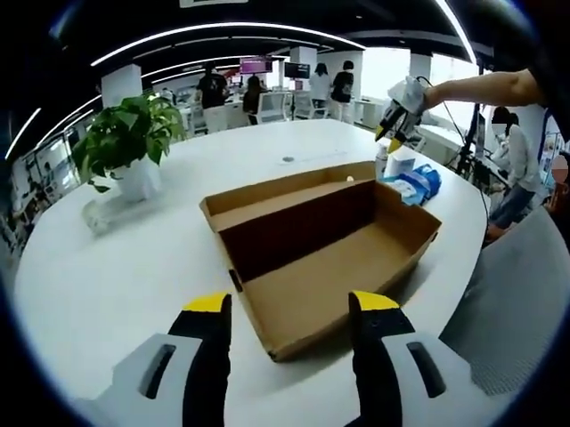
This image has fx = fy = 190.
(1) How far apart are pixel (227, 124) and pixel (327, 58) in real space, point to point? Answer in feet.
Solution: 17.8 feet
(2) Tell me the distance between the camera and pixel (327, 58). Answer in feet.
Solution: 16.7 feet
(3) Can you tell how far pixel (227, 124) is from the camera? Answer in feet.
Solution: 8.6 feet
(4) Calculate the distance from pixel (410, 211) to pixel (263, 308). Answer in feet.
Solution: 0.9 feet
(5) Quick check: how far is pixel (232, 124) from pixel (391, 261)? Answer in feet.
Solution: 10.0 feet
(6) Is it the case that pixel (410, 211) is closer to the camera than pixel (232, 124)? Return a boolean.
Solution: true
